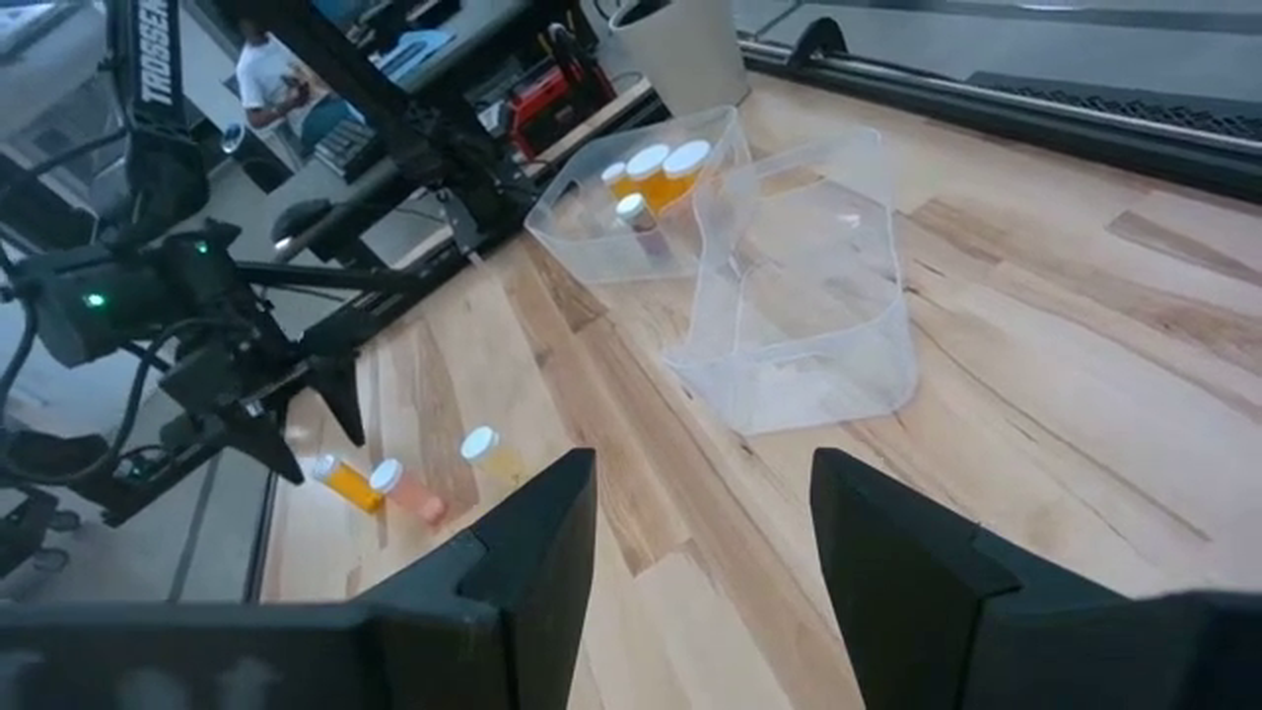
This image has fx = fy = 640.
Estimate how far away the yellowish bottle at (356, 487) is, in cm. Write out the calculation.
Real size ≈ 6.7 cm
Opposite edges: (316, 461), (380, 503)
Size in pixels = sqrt((380 - 316)^2 + (503 - 461)^2) = 77 px
Distance = focal length * real size / size in pixels = 640 * 6.7 / 77 = 55.7 cm
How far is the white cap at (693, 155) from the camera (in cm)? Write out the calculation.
Real size ≈ 4.4 cm
Opposite edges: (664, 170), (710, 147)
Size in pixels = sqrt((710 - 664)^2 + (170 - 147)^2) = 51 px
Distance = focal length * real size / size in pixels = 640 * 4.4 / 51 = 55.2 cm
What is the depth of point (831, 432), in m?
0.384
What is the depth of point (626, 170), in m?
0.597
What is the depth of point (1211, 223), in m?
0.350
